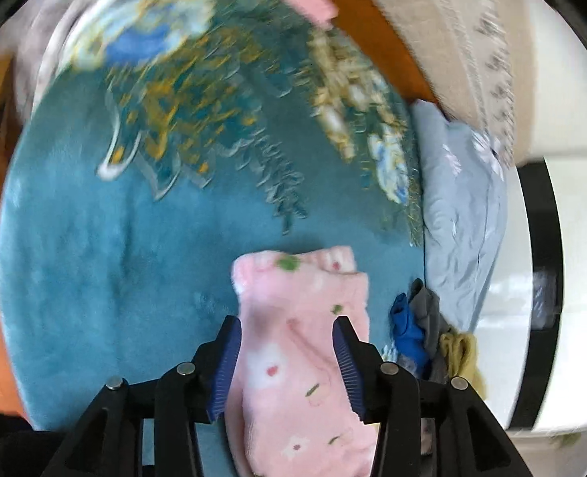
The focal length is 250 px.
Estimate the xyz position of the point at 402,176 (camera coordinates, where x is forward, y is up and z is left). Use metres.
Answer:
(0.523, 0.148, -0.252)

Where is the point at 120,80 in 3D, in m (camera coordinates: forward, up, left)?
(0.123, 0.124, 0.127)

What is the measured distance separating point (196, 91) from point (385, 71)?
707 mm

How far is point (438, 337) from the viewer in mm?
451

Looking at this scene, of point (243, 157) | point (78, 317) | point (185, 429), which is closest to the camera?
point (185, 429)

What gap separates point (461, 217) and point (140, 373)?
0.89 metres

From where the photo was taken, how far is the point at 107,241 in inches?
4.65

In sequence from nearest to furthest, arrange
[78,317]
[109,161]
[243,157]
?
[78,317]
[109,161]
[243,157]

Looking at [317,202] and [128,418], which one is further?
[317,202]

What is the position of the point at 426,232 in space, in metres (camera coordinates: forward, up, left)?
(0.611, 0.022, -0.365)

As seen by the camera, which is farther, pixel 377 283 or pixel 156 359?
pixel 377 283

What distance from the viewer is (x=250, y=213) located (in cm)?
20.4

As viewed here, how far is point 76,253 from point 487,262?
110.8 centimetres

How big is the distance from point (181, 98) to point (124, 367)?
0.20 m

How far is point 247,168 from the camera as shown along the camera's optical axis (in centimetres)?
20.7

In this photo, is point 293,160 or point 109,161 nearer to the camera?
point 109,161

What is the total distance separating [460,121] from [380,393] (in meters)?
0.96

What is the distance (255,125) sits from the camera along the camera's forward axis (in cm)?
22.0

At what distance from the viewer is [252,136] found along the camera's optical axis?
216 mm

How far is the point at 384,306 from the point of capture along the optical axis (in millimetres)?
379

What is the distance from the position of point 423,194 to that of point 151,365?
2.351 feet

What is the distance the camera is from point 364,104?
0.42 m

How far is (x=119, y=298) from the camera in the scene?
11.9 centimetres
